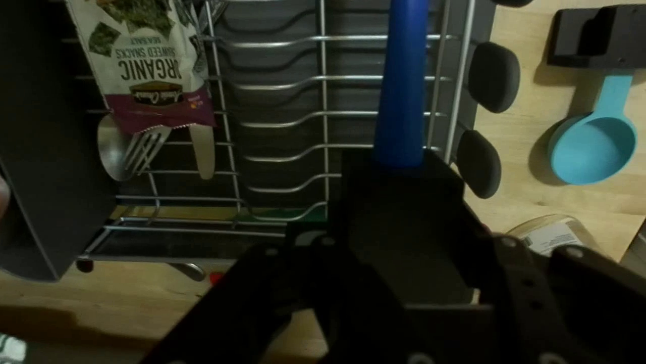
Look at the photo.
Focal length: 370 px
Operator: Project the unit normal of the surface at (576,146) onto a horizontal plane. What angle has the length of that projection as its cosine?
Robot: About 80 deg
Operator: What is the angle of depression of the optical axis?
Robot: About 60 deg
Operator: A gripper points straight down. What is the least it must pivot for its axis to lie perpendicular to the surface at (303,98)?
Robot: About 2 deg
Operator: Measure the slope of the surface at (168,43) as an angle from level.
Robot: About 29 deg
